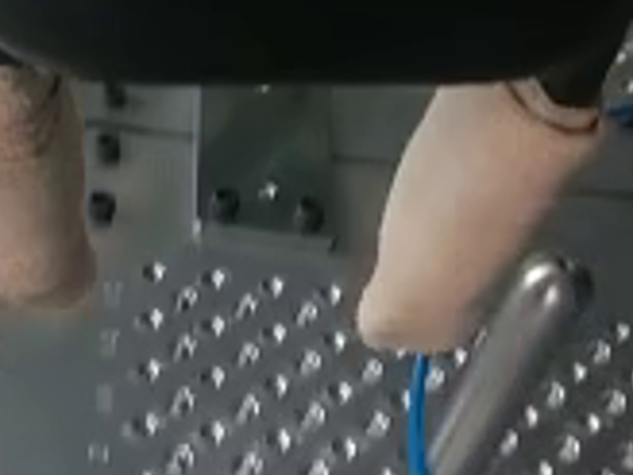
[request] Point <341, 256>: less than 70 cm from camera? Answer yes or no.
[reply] Yes.
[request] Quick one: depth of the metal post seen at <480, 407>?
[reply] Approximately 21.4 cm.
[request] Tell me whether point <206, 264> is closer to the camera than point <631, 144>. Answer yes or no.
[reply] Yes.
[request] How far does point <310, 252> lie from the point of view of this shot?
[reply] Approximately 40.7 cm.
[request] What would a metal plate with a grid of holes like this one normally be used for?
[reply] Mounting parts with bolts
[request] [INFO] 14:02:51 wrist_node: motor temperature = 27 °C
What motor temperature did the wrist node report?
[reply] The wrist node reported a motor temperature of 27 °C.
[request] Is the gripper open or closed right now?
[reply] Open
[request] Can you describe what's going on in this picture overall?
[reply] Two pale, beige fingertips hang down from a dark shape at the top, over a grey metal surface dotted with rows of shiny holes. A rounded metal rod and a blue cable-like strand are at the lower right, and a metal plate with dark bolts sits behind. The image is rather blurry.
